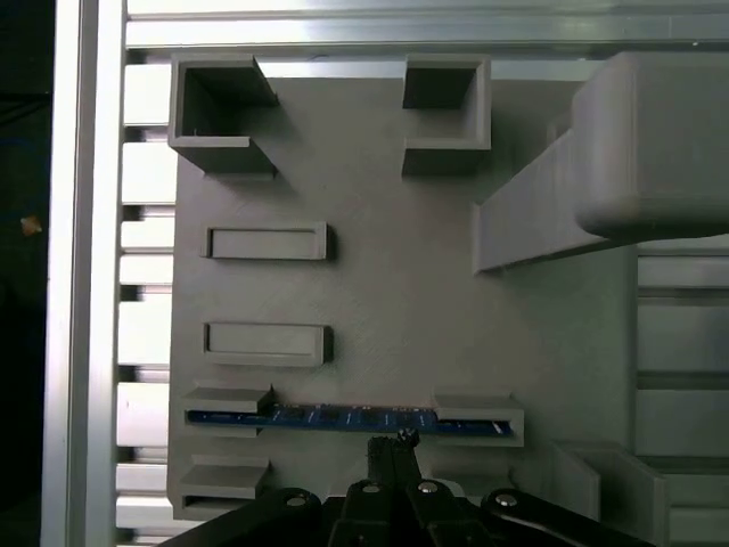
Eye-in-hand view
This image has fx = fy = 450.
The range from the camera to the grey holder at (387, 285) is 20.9 cm.
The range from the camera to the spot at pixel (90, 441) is 21.9 cm.
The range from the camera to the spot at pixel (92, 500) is 21.8 cm.
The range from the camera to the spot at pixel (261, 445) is 21.0 cm.
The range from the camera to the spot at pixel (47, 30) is 106.3 cm.
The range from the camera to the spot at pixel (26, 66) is 105.9 cm.
